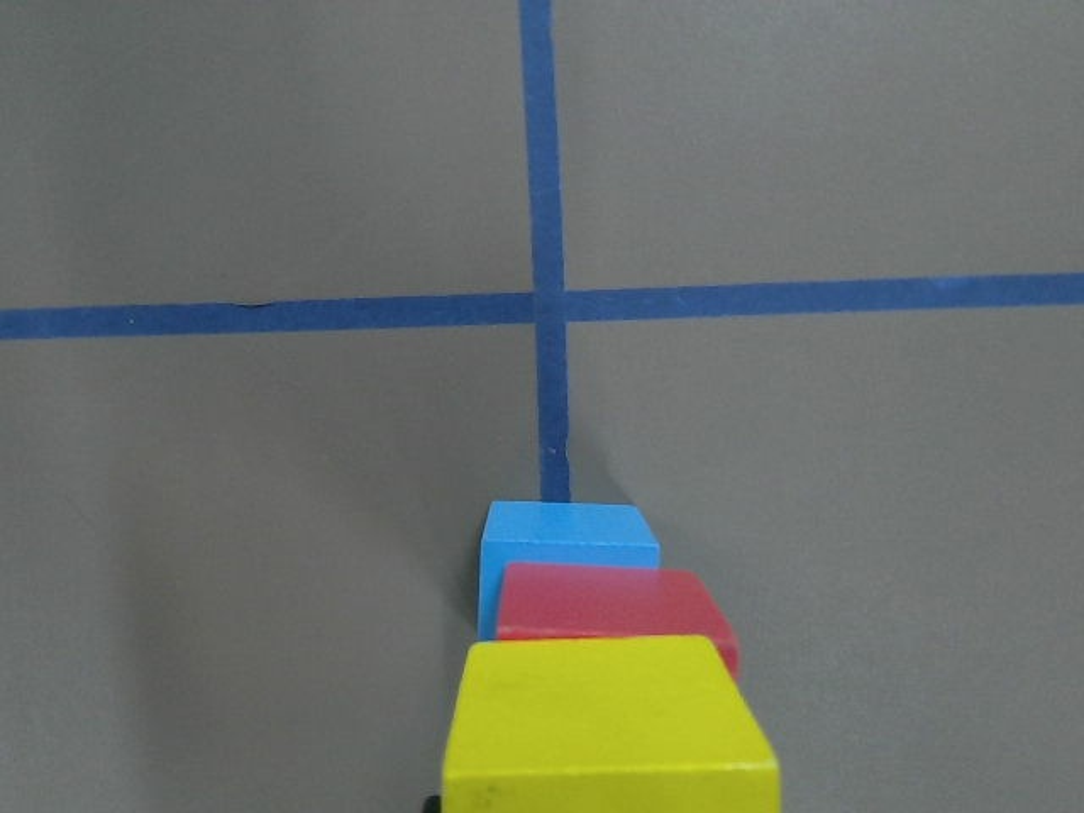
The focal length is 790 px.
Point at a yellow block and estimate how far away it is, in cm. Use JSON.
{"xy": [593, 724], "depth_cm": 13.2}
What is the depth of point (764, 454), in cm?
25.9
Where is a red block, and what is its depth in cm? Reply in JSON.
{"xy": [547, 600], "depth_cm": 19.7}
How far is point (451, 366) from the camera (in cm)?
25.8
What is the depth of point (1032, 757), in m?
0.27
